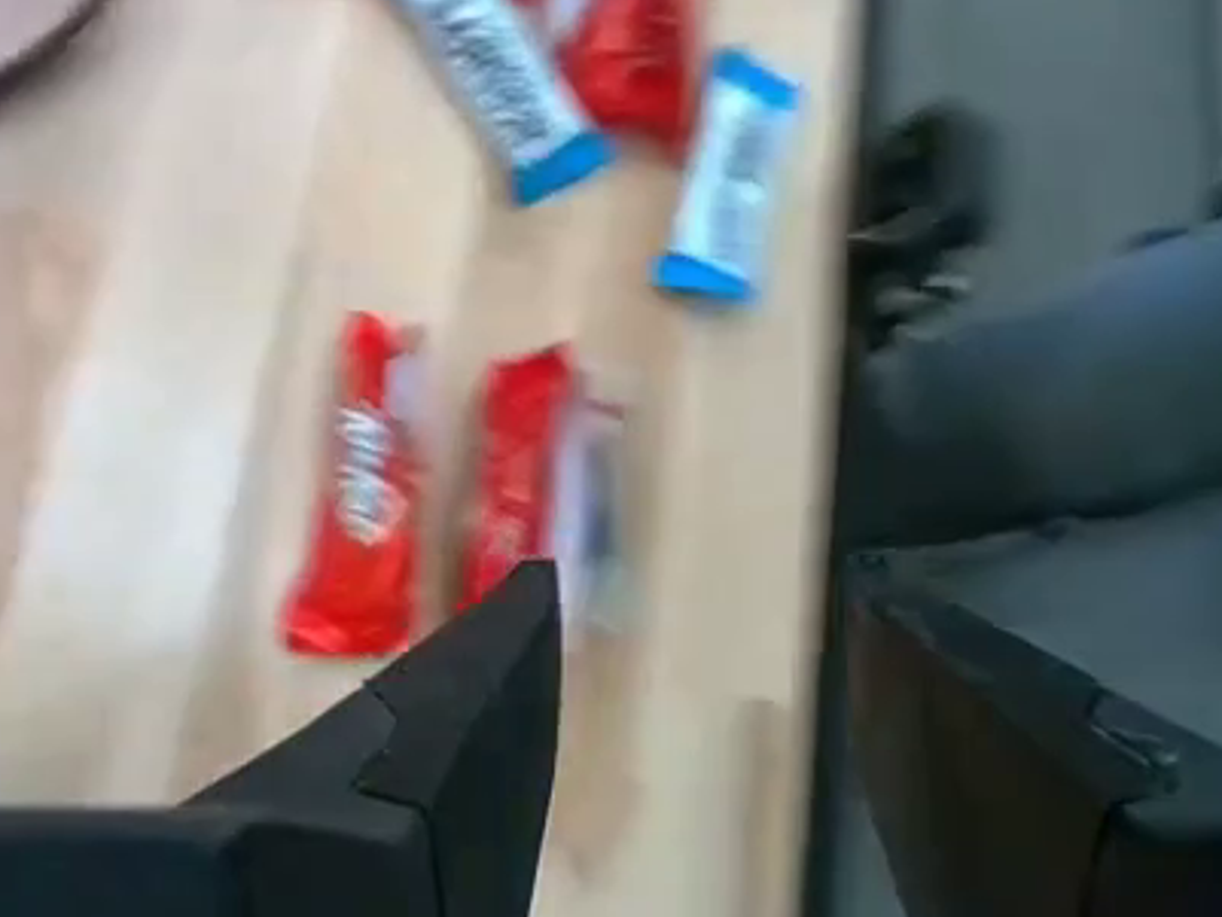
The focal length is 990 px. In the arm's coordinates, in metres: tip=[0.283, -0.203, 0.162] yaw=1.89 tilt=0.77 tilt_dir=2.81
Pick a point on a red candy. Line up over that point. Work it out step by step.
Red candy: pixel (348, 613)
Where the gripper would land: (320, 639)
Gap right in the image ≈ 0.006 m
Gap up in the image ≈ 0.006 m
Image right, in the arm's axes = (cos(yaw), sin(yaw)) = (cos(1.89), sin(1.89)) = (-0.314, 0.949)
Image up, in the arm's axes = (-sin(yaw), cos(yaw)) = (-0.949, -0.314)
Move = gap right · image right + gap up · image up = 0.006 · (-0.314, 0.949) + 0.006 · (-0.949, -0.314) = (-0.008, 0.004) m
Goal = tip + move = (0.283, -0.203) + (-0.008, 0.004) = (0.275, -0.199) m
Length of the move = √((-0.008)² + 0.004²) = 0.009 m
Lined up before the move (within 0.02 m)? 0.009 < 0.02, so yes
